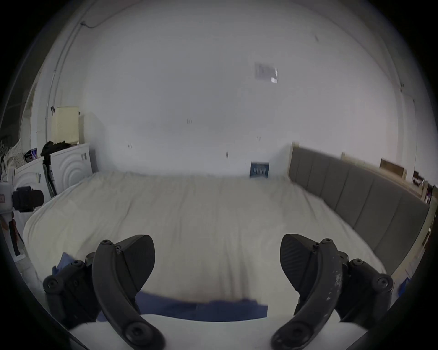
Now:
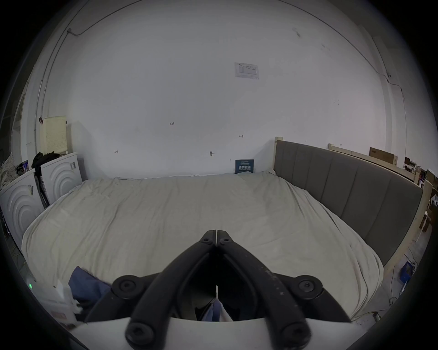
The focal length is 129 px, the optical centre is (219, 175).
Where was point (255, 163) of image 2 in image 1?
[270, 167]
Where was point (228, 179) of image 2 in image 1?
[244, 183]
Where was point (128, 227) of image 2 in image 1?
[142, 225]
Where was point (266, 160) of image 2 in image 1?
[281, 164]
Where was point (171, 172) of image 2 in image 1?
[185, 171]
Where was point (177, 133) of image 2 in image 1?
[194, 132]
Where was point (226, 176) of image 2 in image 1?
[241, 180]
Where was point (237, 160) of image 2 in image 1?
[252, 163]
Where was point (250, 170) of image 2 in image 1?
[265, 174]
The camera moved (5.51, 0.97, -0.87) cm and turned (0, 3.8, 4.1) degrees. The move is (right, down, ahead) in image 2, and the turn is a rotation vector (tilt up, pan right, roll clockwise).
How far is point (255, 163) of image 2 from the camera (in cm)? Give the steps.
Same point in image 1: (270, 167)
Lens distortion: small
Without the rotation = (270, 167) rotated by (0, -3.8, -4.1) degrees = (260, 164)
Shift in x = 260 - 255 = 5 px, too small to triangulate
Estimated depth ≈ 121.4 cm
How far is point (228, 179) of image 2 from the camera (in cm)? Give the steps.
Same point in image 1: (244, 183)
Lens distortion: small
Without the rotation = (244, 183) rotated by (0, -3.8, -4.1) degrees = (236, 181)
Shift in x = 236 - 228 = 8 px, too small to triangulate
Estimated depth ≈ 100.4 cm
